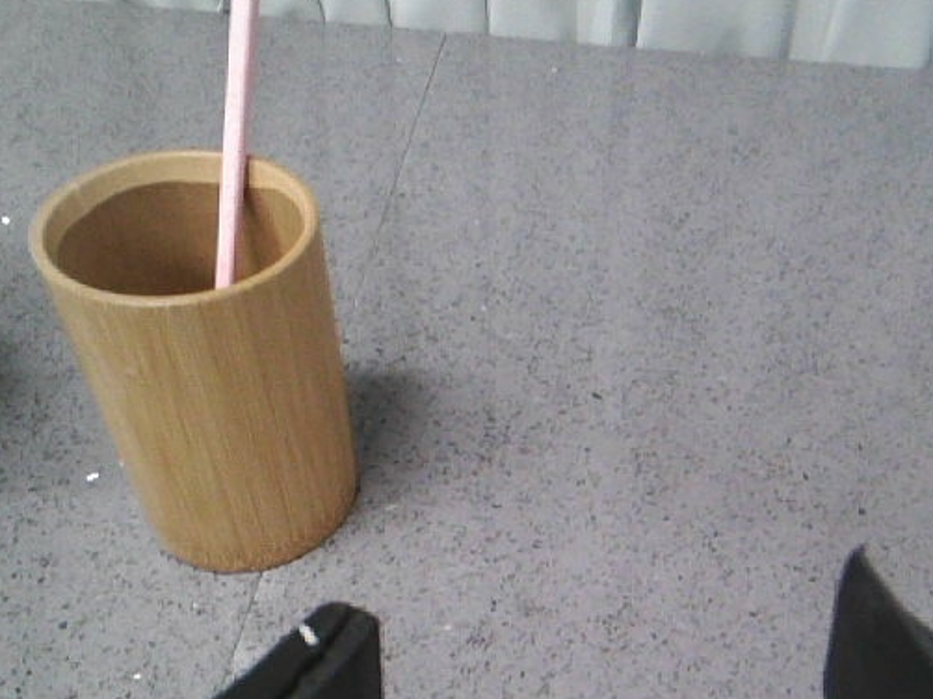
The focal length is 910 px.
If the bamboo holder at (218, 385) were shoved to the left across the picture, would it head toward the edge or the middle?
the edge

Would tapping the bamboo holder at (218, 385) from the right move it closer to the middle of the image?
no

